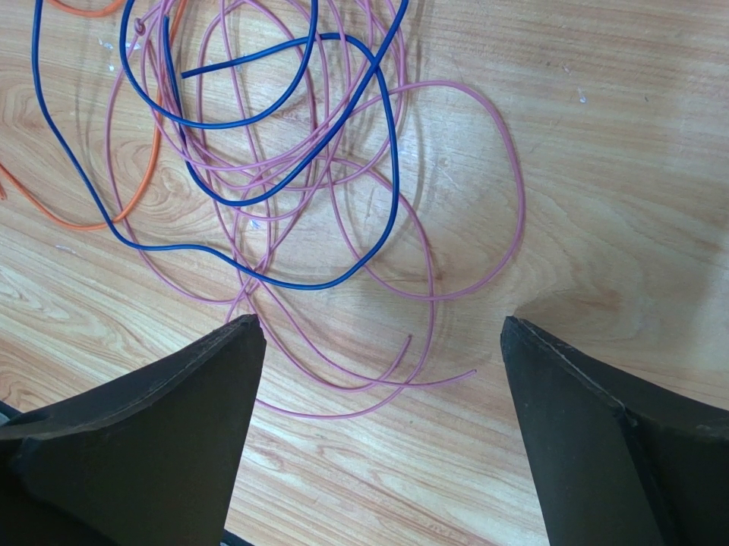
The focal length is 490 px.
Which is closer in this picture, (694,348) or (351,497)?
(694,348)

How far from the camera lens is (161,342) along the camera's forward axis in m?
0.223

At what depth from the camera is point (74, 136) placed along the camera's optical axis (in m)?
0.209

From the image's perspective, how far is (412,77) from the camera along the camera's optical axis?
141 millimetres

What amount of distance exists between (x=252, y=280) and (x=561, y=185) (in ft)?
0.380

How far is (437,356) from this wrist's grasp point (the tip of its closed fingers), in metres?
0.026

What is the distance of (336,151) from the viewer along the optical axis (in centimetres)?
15.9

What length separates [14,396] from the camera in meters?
0.293

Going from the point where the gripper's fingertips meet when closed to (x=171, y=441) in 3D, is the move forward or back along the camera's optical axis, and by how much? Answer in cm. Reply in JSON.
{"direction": "back", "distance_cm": 5.9}

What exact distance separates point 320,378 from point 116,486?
11.8cm

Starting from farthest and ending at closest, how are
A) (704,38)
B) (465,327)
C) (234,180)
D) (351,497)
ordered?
(351,497), (234,180), (465,327), (704,38)

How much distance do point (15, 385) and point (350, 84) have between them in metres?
0.269

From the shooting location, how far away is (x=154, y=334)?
22.3 cm

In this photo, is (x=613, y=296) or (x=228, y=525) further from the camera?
(x=228, y=525)

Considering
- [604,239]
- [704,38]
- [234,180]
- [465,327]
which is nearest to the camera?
[704,38]

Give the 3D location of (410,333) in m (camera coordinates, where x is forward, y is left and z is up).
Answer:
(0.166, -0.016, -0.020)

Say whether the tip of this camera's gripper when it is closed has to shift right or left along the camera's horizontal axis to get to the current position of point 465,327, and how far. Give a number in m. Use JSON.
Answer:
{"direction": "right", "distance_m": 0.026}

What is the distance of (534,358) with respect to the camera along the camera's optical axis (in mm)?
122

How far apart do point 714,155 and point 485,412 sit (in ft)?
0.330

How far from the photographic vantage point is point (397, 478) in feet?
0.614

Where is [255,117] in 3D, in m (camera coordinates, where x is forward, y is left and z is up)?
(0.166, 0.036, 0.052)

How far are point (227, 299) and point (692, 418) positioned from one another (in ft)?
0.542

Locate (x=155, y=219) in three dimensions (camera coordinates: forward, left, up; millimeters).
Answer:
(203, 84, 22)

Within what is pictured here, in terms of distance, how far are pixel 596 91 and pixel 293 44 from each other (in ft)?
0.300

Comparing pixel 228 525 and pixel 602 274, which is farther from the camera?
pixel 228 525

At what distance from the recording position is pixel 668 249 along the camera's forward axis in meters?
0.125

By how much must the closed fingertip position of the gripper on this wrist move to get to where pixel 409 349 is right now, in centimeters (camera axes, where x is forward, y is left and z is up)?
(1.9, -0.9, -1.0)
